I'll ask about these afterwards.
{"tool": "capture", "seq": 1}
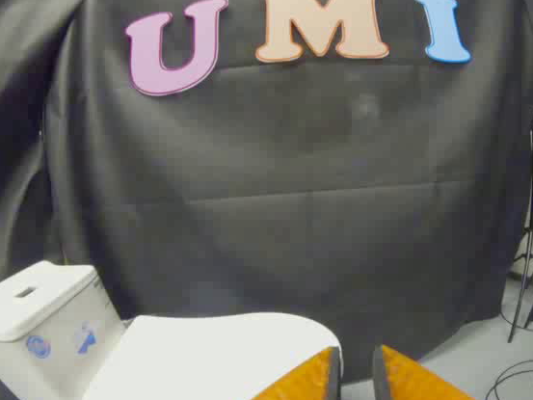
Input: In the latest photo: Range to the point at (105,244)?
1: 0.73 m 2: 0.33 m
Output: 1
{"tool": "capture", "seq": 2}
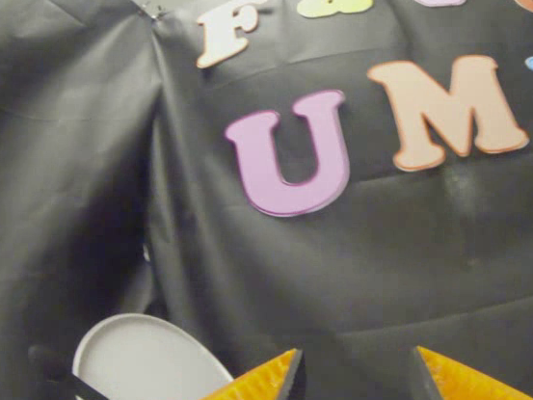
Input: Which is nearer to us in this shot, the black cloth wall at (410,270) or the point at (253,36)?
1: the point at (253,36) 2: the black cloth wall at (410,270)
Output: 2
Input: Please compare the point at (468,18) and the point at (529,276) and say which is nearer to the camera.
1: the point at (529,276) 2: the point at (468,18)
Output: 1
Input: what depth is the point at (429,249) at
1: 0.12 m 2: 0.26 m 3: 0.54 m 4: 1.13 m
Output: 3
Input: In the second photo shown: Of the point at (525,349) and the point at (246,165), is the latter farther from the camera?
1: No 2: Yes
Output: 2
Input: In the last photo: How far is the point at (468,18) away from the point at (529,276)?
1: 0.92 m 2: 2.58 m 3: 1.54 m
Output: 1
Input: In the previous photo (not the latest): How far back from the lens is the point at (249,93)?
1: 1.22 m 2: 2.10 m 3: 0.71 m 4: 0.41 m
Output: 3
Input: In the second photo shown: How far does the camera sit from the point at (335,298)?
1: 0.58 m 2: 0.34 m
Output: 1
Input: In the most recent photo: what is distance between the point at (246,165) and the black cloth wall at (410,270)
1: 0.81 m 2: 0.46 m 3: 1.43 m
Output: 2
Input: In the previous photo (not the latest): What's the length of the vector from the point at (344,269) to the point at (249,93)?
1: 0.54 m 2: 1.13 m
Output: 1
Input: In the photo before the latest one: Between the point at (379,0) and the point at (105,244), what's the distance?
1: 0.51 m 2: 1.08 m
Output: 2
